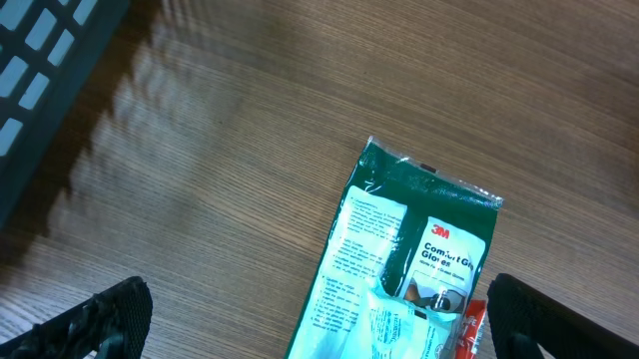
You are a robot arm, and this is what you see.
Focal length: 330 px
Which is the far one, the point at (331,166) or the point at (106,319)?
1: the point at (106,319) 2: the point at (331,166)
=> 2
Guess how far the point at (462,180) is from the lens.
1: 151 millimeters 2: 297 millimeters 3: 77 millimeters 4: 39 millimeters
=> 2
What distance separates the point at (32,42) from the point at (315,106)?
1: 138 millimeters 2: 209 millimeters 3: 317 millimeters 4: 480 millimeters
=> 2
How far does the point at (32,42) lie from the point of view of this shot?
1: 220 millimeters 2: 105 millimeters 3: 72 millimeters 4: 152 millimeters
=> 1
